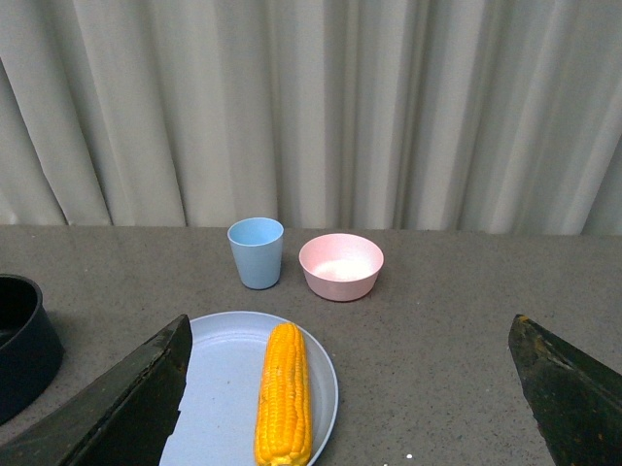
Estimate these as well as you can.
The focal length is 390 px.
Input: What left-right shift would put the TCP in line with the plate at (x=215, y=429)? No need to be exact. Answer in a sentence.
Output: The lateral move that lines the hand up with the plate at (x=215, y=429) is 4in to the left.
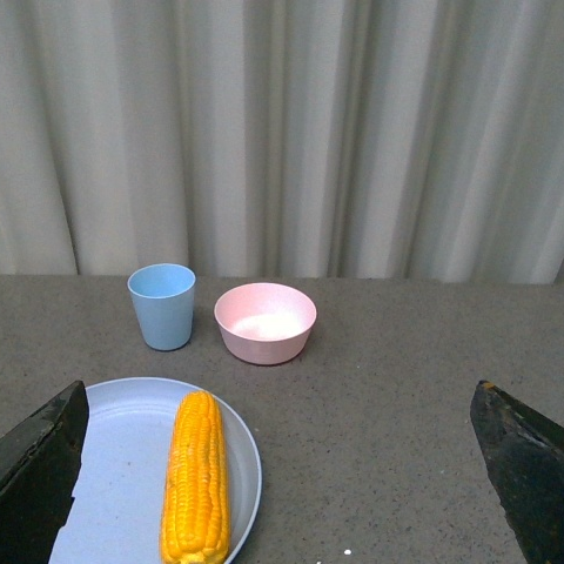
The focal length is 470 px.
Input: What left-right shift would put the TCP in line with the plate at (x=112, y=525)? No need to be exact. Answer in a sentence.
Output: The lateral move that lines the hand up with the plate at (x=112, y=525) is 4in to the left.
